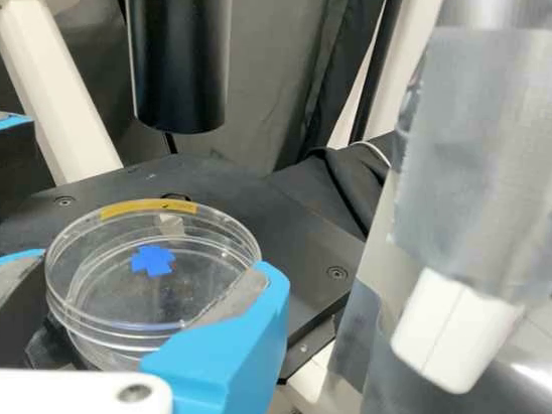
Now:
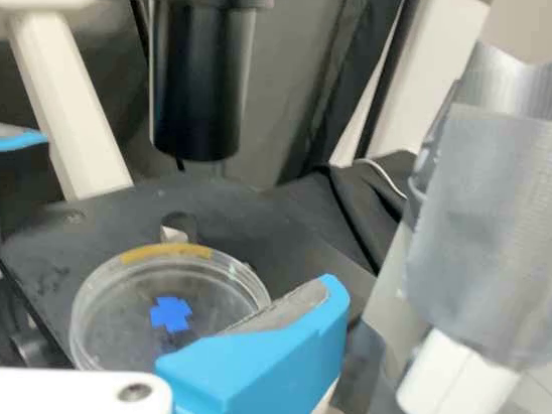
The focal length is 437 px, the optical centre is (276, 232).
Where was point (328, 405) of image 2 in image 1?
[327, 371]
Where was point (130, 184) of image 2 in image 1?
[120, 167]
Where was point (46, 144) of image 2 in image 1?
[31, 125]
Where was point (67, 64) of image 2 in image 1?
[50, 49]
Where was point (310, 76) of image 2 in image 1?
[302, 59]
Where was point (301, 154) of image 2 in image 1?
[297, 140]
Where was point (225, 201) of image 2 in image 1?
[217, 181]
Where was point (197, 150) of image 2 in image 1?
[183, 119]
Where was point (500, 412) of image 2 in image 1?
[499, 353]
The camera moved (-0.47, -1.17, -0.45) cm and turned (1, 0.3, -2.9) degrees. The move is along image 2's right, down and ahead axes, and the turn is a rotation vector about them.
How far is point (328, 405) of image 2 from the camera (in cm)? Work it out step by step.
In image 1: (327, 371)
Lens distortion: small
Without the rotation = (327, 371) rotated by (-1, -0.3, 2.9) degrees = (318, 382)
Parallax in y = 382 - 405 = -23 px
Pixels from centre = 382 - 232 = 150 px
Depth = (focal length * move down - pixels from centre * move ahead) / parallax = (437 * (-1.17) - 150 * (-0.45)) / (-23) = (-511.29 - (-67.5)) / (-23) = -443.79 / (-23) = 19.3 cm
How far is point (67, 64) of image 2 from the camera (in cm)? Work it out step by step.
In image 1: (50, 49)
Lens distortion: small
Without the rotation = (50, 49) rotated by (-1, -0.3, 2.9) degrees = (58, 46)
Parallax in y = 46 - 64 = -18 px
Pixels from centre = 46 - 232 = -186 px
Depth = (focal length * move down - pixels from centre * move ahead) / parallax = (437 * (-1.17) - (-186) * (-0.45)) / (-18) = (-511.29 - 83.7) / (-18) = -594.99 / (-18) = 33.1 cm
